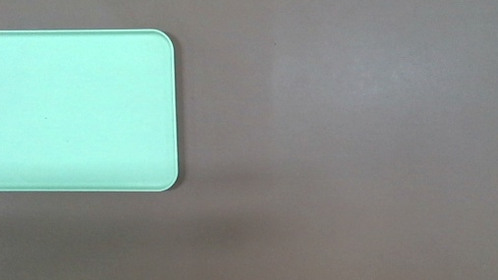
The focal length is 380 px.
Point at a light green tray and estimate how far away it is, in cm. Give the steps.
Location: (76, 104)
Opposite edges: (77, 30), (77, 190)
Size in pixels = 190 - 30 = 160 px
True size: about 26.6 cm
Distance from the camera = focal length * true size / size in pixels = 380 * 26.6 / 160 = 63.2 cm
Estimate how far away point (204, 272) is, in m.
0.664
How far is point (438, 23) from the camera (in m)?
0.608
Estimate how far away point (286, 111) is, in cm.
62.9
